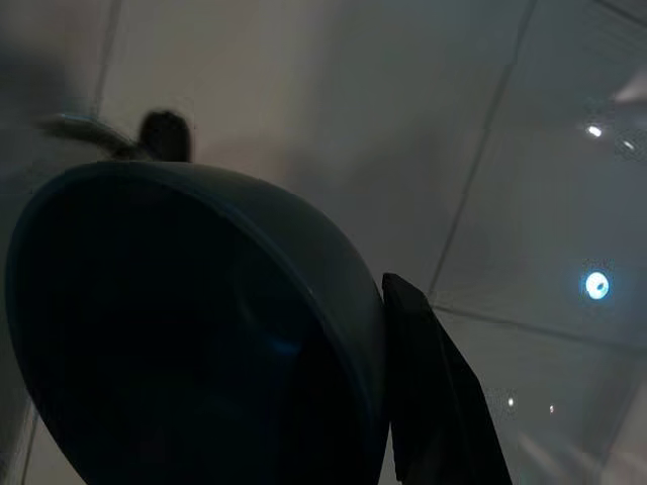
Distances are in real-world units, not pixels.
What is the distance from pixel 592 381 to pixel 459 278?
1.332ft

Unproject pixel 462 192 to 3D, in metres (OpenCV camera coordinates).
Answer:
(0.220, -0.071, 0.652)

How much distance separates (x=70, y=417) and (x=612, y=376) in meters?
0.992

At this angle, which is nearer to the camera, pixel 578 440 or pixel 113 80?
pixel 113 80

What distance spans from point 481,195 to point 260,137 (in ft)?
1.183

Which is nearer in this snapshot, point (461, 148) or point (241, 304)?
point (241, 304)

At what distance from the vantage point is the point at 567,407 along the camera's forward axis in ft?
2.708

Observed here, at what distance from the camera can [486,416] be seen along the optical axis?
7.2cm

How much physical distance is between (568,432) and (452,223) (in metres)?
0.541

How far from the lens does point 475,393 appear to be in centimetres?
7.6

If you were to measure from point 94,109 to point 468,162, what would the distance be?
0.544 m

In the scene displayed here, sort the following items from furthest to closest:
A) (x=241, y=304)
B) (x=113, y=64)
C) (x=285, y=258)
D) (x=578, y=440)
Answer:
(x=578, y=440), (x=113, y=64), (x=241, y=304), (x=285, y=258)

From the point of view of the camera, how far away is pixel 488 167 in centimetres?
65.3

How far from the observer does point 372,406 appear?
68 millimetres

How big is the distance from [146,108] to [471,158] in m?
0.481

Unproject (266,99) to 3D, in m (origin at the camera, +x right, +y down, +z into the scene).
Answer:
(-0.079, -0.189, 0.564)

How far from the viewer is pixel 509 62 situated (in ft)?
2.046

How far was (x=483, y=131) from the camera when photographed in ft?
2.100

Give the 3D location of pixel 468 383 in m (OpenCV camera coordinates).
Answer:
(0.027, 0.028, 0.077)

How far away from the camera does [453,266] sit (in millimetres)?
679

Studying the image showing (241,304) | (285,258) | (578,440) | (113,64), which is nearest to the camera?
(285,258)

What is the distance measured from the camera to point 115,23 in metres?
0.527
